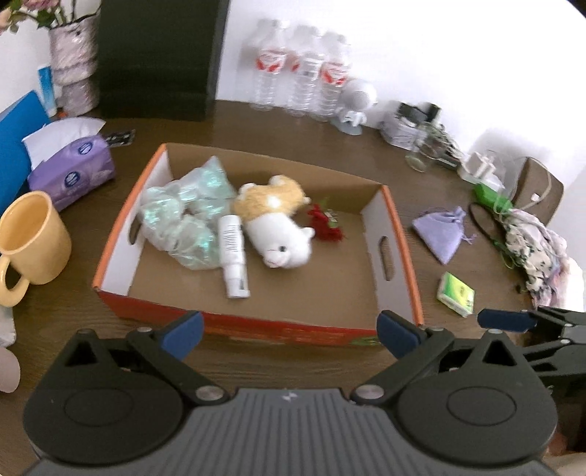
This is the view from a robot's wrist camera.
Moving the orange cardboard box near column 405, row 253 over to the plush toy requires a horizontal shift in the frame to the left.
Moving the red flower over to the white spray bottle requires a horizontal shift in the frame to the left.
